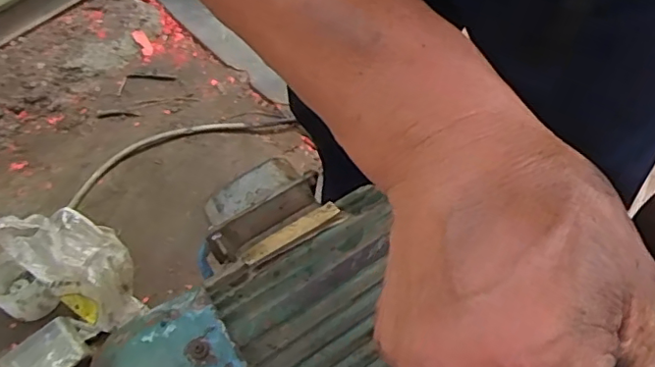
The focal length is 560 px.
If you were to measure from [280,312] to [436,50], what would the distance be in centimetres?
24.1

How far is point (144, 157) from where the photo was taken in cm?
137.7

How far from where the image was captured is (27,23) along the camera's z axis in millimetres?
1575

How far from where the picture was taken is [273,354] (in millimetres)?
366

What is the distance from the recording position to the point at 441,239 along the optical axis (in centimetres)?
17.6

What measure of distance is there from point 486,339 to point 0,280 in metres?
1.248

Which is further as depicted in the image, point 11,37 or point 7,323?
point 11,37

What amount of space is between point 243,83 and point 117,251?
555mm

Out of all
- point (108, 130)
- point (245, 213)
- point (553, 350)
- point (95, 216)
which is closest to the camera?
point (553, 350)

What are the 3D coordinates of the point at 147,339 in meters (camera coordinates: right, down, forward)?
(-0.119, 0.103, 0.378)

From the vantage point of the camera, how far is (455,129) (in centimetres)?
18.1

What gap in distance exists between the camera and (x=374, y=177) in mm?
211

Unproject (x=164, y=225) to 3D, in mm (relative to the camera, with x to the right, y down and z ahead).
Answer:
(-352, 90, 1233)

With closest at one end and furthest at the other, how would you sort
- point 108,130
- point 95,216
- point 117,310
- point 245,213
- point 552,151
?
point 552,151 → point 245,213 → point 117,310 → point 95,216 → point 108,130

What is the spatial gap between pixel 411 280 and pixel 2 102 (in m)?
1.614

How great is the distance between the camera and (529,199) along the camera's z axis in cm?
16.4

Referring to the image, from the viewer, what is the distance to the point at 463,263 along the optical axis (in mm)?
166

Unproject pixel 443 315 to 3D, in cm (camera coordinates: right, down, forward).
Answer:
(3.4, 3.9, 16.6)

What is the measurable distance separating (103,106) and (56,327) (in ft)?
2.164

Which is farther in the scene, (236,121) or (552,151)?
(236,121)

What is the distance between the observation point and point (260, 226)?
0.456 meters

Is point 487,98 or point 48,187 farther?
point 48,187
